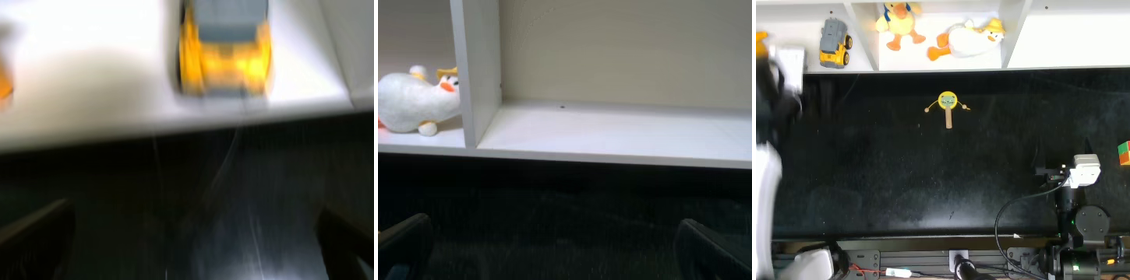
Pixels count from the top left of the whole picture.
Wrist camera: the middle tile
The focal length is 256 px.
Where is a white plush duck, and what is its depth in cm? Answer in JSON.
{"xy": [415, 101], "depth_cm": 30.1}
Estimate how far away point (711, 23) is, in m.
0.410
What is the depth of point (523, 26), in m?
0.419
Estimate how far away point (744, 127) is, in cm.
39.6
